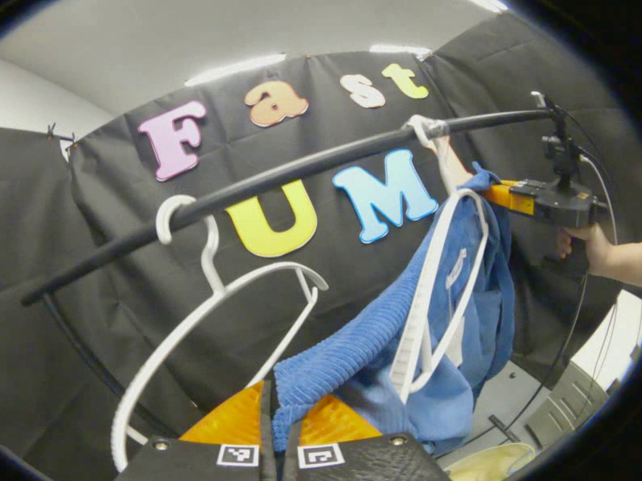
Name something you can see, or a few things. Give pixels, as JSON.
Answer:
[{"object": "cable", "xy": [568, 334]}, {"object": "black rail", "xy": [278, 177]}, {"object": "blue garment", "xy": [455, 334]}, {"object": "empty white hanger", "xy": [213, 318]}]

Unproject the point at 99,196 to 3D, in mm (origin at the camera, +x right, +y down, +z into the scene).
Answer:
(-827, -208, 700)

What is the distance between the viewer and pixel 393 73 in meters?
1.006

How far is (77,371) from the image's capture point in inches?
15.29

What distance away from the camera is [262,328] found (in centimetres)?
80.4

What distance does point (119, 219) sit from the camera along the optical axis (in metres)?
0.718

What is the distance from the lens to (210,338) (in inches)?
29.91

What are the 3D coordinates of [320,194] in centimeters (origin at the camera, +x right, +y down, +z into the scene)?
(0.0, -19.2, 92.9)

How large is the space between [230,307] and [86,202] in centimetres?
73.5

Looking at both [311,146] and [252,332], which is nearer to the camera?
[252,332]

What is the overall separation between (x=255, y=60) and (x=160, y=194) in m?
2.783

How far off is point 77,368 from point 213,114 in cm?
114.9

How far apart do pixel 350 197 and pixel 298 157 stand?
10.11 inches

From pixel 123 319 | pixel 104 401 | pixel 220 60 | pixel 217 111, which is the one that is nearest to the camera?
pixel 104 401

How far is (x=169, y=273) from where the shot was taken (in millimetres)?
763

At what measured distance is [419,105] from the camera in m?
1.022

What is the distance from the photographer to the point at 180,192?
82.6 cm

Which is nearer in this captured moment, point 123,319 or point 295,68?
point 123,319
